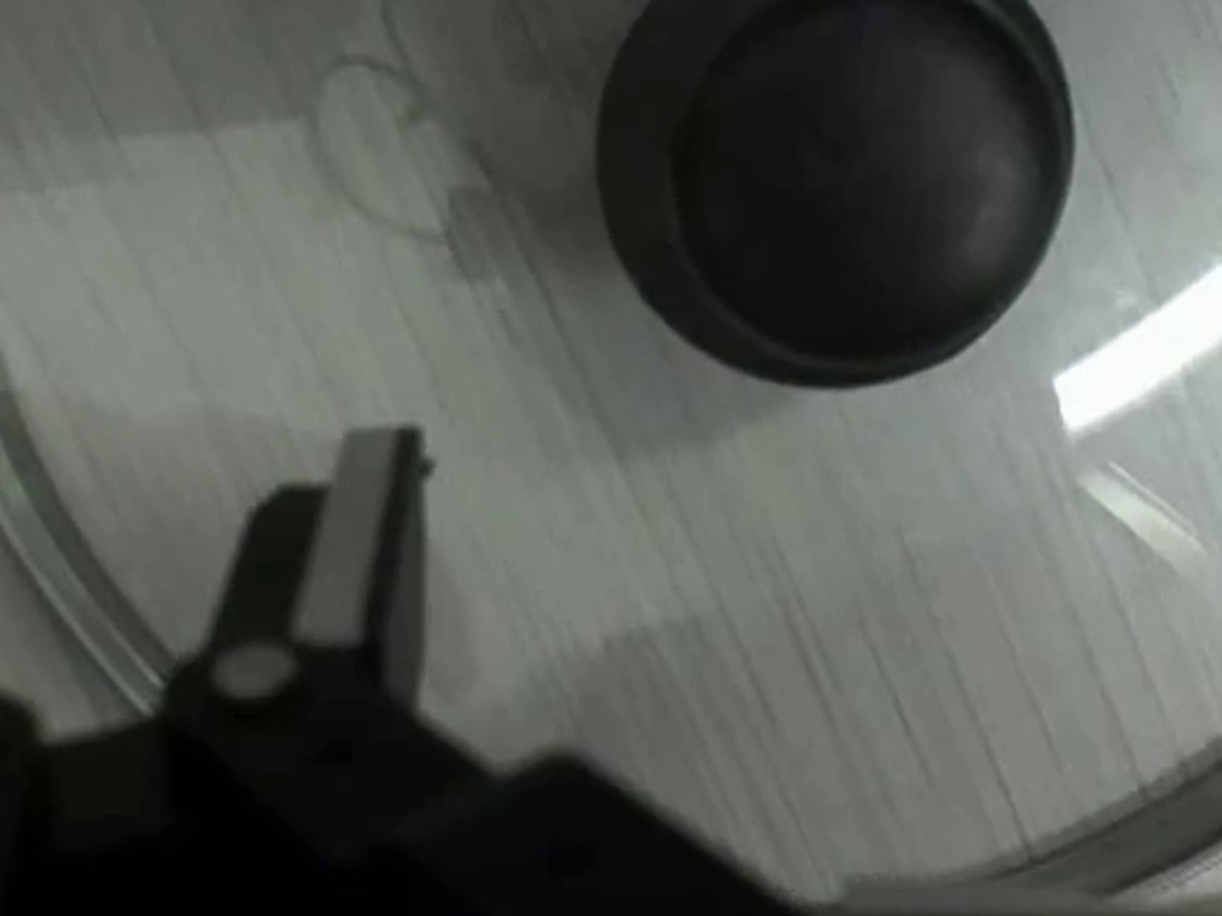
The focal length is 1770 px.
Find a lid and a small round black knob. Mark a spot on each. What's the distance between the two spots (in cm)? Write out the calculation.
Lid: at (794, 1), depth ≈ 19.8 cm
Small round black knob: at (837, 141), depth ≈ 19.7 cm
Gap in the image plane ≈ 1.6 cm
Depth gap = 19.8 - 19.7 = 0.1 cm
Total distance = √(gap in the image plane² + depth gap²) = √(1.6² + 0.1²) = 1.6 cm
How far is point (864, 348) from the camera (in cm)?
20.2
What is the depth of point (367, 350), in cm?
26.0
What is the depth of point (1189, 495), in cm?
26.3
